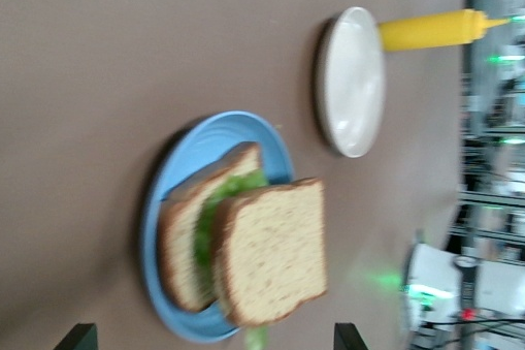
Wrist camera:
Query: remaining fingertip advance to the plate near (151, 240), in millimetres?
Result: The plate near (151, 240): 125 millimetres.
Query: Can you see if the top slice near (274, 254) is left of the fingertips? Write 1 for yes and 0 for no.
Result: 0
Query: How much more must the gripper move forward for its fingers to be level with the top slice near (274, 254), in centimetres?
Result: Roughly 16.9 centimetres ahead of the tips.
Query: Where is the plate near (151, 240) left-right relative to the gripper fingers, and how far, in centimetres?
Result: It's 5.6 centimetres to the left.
